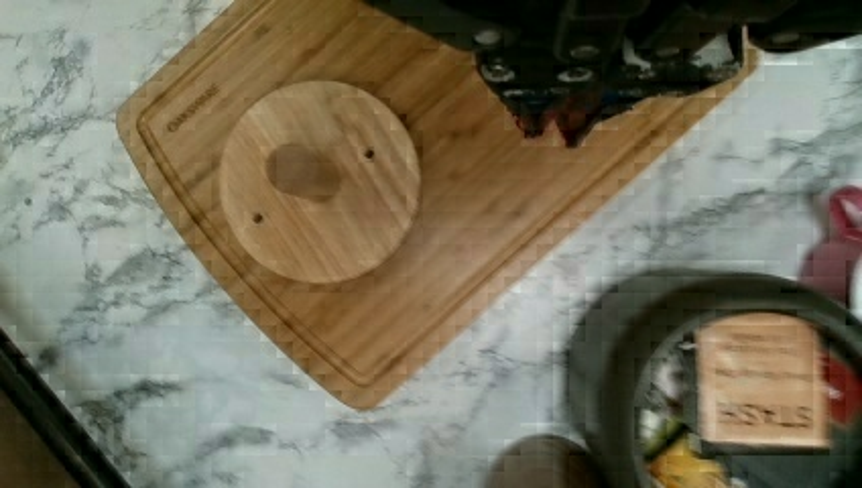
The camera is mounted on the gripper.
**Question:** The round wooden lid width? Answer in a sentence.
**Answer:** The width across the round wooden lid works out to 5.6 inches.

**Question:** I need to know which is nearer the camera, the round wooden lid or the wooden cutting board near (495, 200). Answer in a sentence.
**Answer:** Between the round wooden lid and the wooden cutting board near (495, 200), the one more in the foreground is the round wooden lid.

